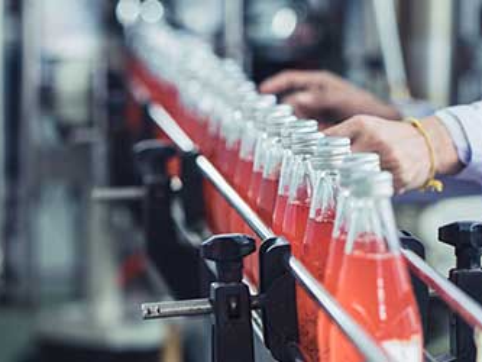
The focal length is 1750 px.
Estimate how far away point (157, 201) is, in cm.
167.2
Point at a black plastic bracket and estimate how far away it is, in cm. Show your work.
Location: (164, 226)
Opposite edges: (144, 141), (187, 299)
Apparent size = √((187 - 144)² + (299 - 141)²) = 164 px
Real size ≈ 15.6 cm
Depth = focal length × real size / apparent size = 1750 × 15.6 / 164 = 166.5 cm
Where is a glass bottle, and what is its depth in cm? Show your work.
Location: (222, 146)
Opposite edges: (214, 232), (232, 80)
Apparent size = √((232 - 214)² + (232 - 80)²) = 153 px
Real size ≈ 13.7 cm
Depth = focal length × real size / apparent size = 1750 × 13.7 / 153 = 156.7 cm
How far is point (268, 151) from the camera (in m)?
1.37
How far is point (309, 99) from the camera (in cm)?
179.2
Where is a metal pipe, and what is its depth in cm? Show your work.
Location: (175, 309)
Opposite edges: (142, 312), (212, 306)
Apparent size = √((212 - 142)² + (312 - 306)²) = 70 px
Real size ≈ 5.0 cm
Depth = focal length × real size / apparent size = 1750 × 5.0 / 70 = 125.0 cm
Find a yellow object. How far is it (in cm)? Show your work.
Location: (432, 158)
Opposite edges: (416, 119), (437, 191)
Apparent size = √((437 - 416)² + (191 - 119)²) = 75 px
Real size ≈ 6.4 cm
Depth = focal length × real size / apparent size = 1750 × 6.4 / 75 = 149.3 cm
